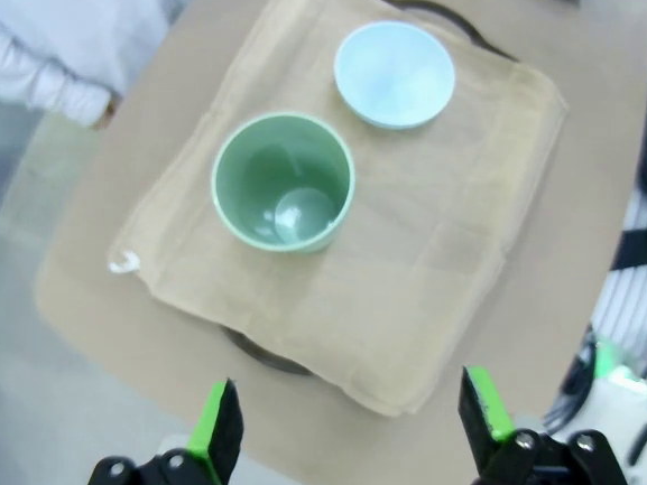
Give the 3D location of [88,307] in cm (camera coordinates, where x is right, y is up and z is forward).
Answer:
(-26.2, -7.1, 39.8)

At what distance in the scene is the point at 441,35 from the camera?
1.318 ft

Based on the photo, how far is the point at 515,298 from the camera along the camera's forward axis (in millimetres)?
386

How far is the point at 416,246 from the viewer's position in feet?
1.260

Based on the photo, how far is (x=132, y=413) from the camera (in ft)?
3.926

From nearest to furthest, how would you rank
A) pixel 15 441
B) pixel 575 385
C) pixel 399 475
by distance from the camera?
pixel 399 475
pixel 575 385
pixel 15 441

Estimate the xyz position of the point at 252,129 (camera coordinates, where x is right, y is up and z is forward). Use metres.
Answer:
(-0.044, 0.070, 0.244)

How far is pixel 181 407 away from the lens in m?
0.383

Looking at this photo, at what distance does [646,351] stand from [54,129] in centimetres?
193.7

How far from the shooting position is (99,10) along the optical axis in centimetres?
43.9

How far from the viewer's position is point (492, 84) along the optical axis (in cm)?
39.2

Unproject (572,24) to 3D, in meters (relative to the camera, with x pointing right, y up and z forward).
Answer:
(0.331, 0.293, 0.415)

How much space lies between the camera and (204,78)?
16.57 inches

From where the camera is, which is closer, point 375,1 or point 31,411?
point 375,1

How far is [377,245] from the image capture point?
38.7cm

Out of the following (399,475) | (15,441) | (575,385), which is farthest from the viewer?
(15,441)

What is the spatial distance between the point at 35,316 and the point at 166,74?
4.289ft

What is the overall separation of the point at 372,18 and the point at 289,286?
11.98 inches

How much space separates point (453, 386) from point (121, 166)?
427mm

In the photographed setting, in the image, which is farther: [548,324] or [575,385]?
[575,385]

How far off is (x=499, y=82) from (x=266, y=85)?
25.0 cm

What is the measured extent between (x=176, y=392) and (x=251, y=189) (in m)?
0.231

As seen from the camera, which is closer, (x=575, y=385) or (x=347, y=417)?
(x=347, y=417)
